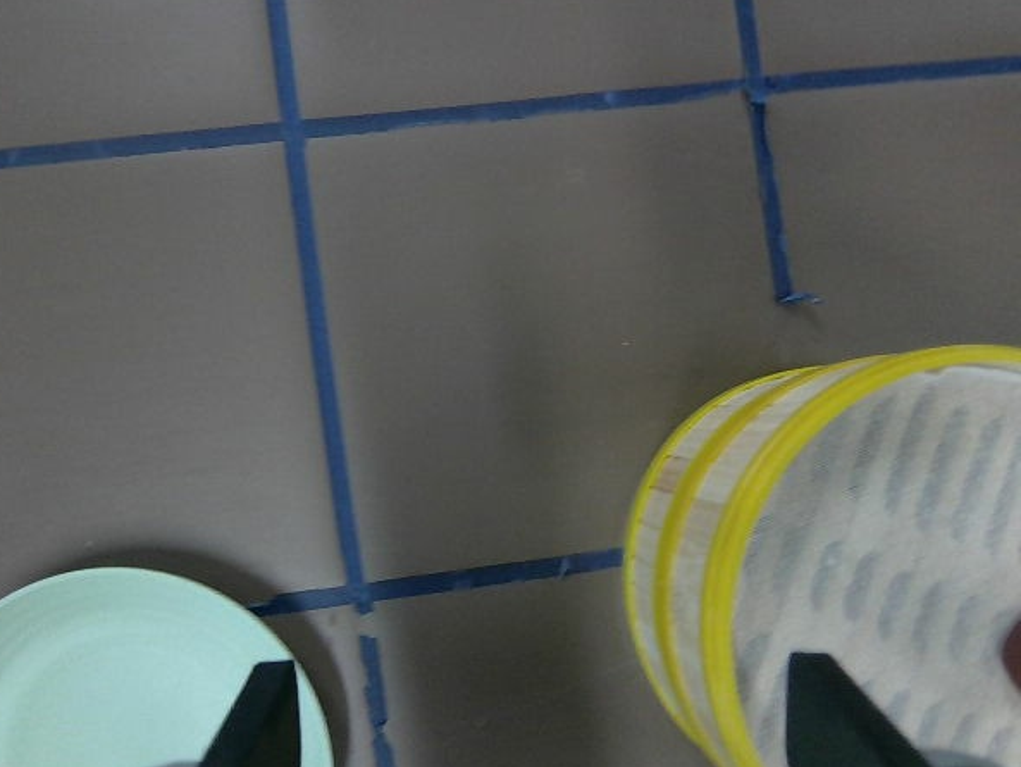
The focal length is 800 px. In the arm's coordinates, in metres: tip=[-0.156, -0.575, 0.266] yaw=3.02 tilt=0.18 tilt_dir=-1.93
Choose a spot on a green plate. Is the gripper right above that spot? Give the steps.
Green plate: at (97, 681)
Where the gripper would land: (481, 530)
Offset right in the picture: about -0.203 m
Offset up in the picture: about -0.073 m
Picture right, in the arm's axes = (cos(yaw), sin(yaw)) = (cos(3.02), sin(3.02)) = (-0.993, 0.121)
Picture up, in the arm's axes = (-sin(yaw), cos(yaw)) = (-0.121, -0.993)
Move = offset right * picture right + offset up * picture up = -0.203 * (-0.993, 0.121) + (-0.073) * (-0.121, -0.993) = (0.210, 0.048) m
Target = tip + move = (-0.156, -0.575) + (0.210, 0.048) = (0.054, -0.527) m
Distance to move = sqrt(0.210^2 + 0.048^2) = 0.215 m
Lined up (within 0.02 m)? 0.215 >= 0.02, so no
